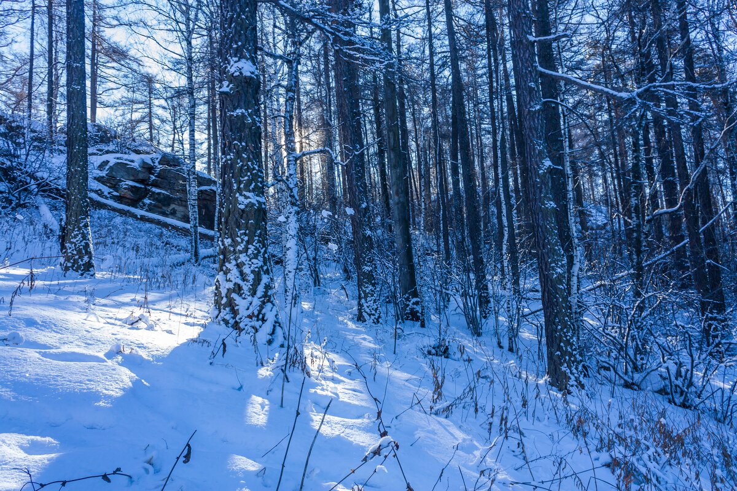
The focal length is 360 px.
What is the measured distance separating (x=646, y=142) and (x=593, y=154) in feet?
21.8

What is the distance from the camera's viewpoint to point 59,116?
1061cm

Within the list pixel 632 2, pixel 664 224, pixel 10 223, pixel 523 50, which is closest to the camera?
pixel 523 50

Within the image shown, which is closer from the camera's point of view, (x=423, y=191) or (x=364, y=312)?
(x=364, y=312)

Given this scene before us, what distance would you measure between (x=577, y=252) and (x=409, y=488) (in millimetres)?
5120

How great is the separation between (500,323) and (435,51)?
33.3 feet

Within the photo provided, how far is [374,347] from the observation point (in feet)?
19.7

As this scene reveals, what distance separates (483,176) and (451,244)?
4.10 metres

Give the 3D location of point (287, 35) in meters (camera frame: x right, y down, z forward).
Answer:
(-1.59, -4.09, 7.02)

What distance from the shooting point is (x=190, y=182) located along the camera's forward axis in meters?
12.3

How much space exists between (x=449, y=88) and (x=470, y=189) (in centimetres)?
698

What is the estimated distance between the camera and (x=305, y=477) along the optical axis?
190 cm

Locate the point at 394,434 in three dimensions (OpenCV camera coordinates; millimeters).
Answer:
(189, 1369, 2611)

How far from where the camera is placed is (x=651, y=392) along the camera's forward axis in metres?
5.56

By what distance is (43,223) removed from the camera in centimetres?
1022

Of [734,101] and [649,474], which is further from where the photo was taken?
[734,101]

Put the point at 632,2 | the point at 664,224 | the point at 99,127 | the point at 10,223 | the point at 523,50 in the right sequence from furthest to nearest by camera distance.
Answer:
the point at 664,224 → the point at 99,127 → the point at 10,223 → the point at 632,2 → the point at 523,50

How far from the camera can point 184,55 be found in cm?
1078

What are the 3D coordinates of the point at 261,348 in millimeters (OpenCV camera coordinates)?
(-1181, 1141, 3971)

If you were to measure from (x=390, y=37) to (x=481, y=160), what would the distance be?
13.4 metres

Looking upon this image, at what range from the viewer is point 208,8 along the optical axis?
601 centimetres

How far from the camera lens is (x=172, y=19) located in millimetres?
9648

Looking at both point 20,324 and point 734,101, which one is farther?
point 734,101
